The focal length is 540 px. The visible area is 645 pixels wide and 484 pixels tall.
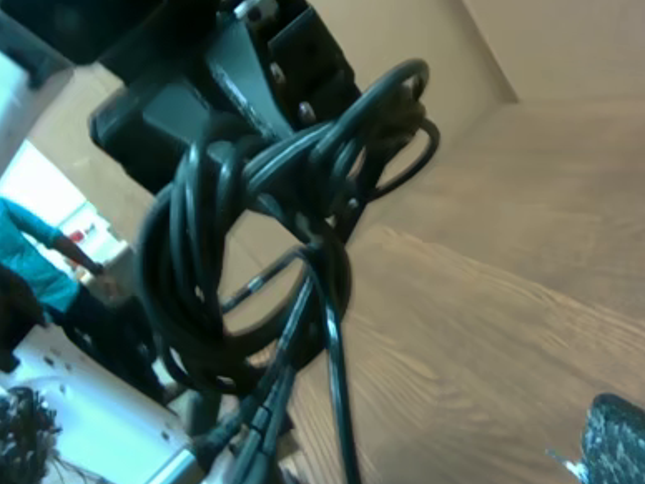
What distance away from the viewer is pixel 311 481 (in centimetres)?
63.8

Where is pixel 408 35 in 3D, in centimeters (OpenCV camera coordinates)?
(16.7, -40.2, 103.4)

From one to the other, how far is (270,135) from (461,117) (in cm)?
100.3

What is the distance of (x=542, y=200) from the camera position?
2.537 ft

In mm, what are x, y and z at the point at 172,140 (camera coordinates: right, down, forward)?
(-56, -38, 200)

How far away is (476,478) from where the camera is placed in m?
0.51

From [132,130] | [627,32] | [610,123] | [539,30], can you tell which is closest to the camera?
[132,130]

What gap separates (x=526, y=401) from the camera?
53.4 centimetres

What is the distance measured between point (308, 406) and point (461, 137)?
2.139ft

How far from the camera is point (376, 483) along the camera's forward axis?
577mm

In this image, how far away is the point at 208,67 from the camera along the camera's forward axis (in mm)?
194

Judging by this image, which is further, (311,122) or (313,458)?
(313,458)

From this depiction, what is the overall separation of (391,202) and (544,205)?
38.6 centimetres

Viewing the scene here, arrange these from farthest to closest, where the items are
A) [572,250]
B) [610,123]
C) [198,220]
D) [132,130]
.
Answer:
[610,123] → [572,250] → [132,130] → [198,220]

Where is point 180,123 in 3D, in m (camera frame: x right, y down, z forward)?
(-0.050, -0.042, 0.190)

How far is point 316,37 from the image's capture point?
0.729 ft

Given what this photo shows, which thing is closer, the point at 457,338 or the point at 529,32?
the point at 457,338

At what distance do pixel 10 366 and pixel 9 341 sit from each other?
0.02 meters

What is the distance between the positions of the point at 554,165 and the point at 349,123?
76.9 centimetres

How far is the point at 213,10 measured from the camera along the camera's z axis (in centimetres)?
20.8

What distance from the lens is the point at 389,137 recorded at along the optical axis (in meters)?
0.16

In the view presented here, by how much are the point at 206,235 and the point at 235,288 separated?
893 mm

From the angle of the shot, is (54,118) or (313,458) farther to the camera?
(54,118)
